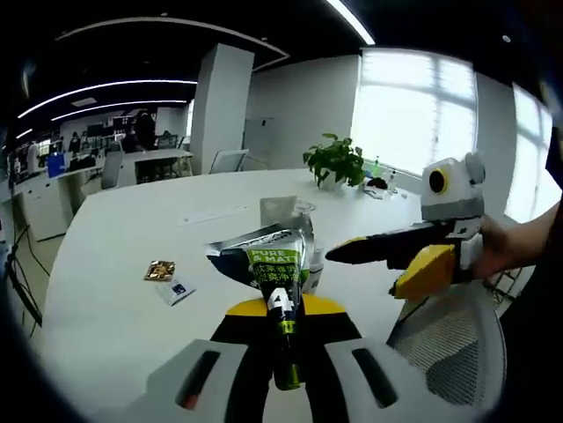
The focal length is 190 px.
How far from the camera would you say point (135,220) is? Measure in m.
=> 0.471
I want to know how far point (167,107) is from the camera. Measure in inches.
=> 168.7
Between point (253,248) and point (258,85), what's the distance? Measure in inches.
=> 164.9
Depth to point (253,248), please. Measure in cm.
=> 12.6
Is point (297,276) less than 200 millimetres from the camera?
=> yep
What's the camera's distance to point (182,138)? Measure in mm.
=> 3818
